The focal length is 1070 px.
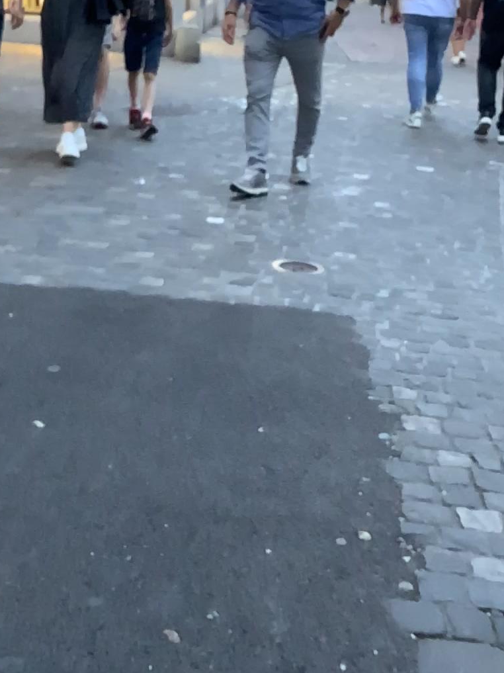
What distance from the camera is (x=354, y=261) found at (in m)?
4.32

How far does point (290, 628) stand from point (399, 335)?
1.69m

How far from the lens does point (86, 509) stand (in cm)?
231

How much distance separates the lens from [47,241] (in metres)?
4.30

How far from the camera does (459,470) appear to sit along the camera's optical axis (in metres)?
2.66

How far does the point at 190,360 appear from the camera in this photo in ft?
10.4

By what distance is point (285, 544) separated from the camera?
88.9 inches

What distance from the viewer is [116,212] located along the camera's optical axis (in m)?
4.82

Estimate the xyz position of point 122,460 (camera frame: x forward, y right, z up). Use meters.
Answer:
(2.55, -0.31, -0.29)

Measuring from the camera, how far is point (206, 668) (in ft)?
6.10

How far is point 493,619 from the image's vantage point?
2.08 meters

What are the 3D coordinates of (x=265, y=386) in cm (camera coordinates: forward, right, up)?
(305, 4, -14)

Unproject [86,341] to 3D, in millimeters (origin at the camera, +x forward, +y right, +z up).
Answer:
(3278, -506, -14)
